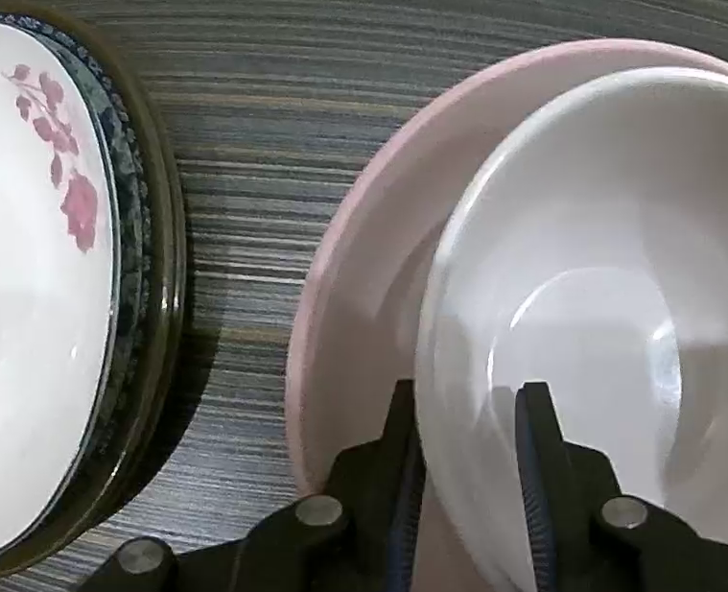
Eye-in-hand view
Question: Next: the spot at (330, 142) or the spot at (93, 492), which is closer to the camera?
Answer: The spot at (93, 492)

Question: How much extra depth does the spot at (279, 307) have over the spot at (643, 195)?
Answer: Roughly 4.8 centimeters

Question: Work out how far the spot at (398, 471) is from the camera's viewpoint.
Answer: Roughly 9.2 centimeters

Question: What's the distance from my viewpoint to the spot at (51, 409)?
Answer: Roughly 16.1 centimeters

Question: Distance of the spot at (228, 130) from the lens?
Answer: Roughly 18.1 centimeters

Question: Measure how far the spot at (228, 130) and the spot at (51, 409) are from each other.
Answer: Roughly 10.3 centimeters

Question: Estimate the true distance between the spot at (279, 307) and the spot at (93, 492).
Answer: Roughly 7.9 centimeters

